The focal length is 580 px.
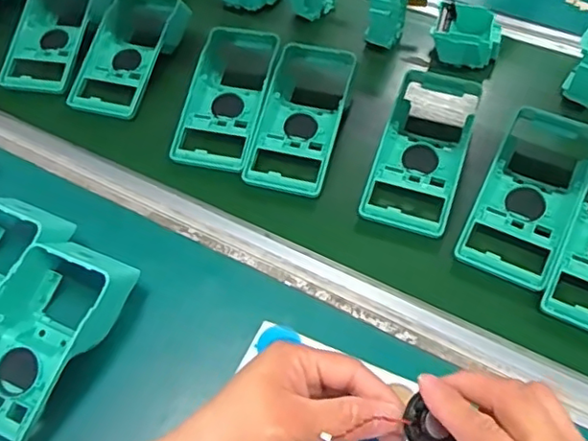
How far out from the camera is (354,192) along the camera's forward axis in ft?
1.83

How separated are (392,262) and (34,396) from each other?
0.31 m

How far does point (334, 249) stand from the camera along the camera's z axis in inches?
21.68

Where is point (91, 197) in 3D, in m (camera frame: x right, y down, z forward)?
(-0.198, -0.022, 0.570)

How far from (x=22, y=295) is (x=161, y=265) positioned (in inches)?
4.46

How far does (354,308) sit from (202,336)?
12.7 centimetres

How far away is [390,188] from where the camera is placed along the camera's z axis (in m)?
0.57

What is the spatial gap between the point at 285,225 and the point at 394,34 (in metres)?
0.31

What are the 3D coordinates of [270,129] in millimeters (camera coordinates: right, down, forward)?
(-24, -94, 603)

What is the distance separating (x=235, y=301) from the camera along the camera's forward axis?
49.3 centimetres

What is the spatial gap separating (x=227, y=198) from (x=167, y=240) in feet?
0.28

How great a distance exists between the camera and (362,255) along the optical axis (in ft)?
1.78

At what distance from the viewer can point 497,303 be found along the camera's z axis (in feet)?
1.63

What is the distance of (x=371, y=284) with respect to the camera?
19.71 inches

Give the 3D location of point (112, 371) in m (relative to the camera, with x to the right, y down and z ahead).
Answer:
(-0.143, 0.119, 0.458)

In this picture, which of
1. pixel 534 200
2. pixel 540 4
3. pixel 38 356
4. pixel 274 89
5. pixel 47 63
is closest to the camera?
pixel 38 356

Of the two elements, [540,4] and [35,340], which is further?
[540,4]

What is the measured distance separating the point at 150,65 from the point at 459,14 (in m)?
0.38

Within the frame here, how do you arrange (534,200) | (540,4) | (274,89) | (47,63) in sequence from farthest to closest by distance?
(540,4) > (47,63) > (274,89) > (534,200)

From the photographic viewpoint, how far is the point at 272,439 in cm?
28.1

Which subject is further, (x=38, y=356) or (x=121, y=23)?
(x=121, y=23)

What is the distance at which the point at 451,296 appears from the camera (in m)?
0.51

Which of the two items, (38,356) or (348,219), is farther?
(348,219)
